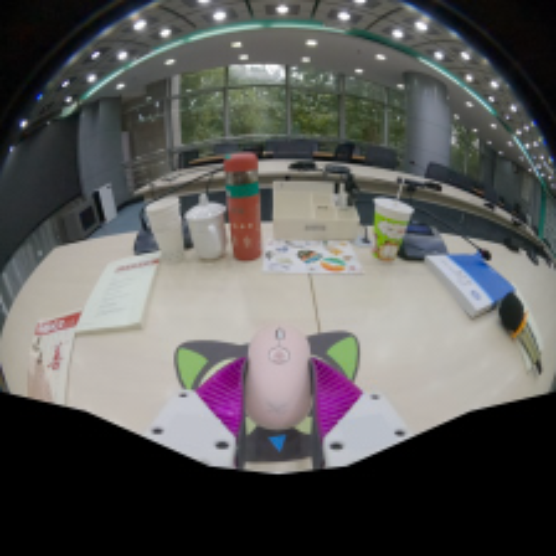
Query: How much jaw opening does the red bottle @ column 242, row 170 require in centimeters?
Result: 6 centimeters
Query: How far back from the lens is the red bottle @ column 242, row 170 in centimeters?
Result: 36 centimeters
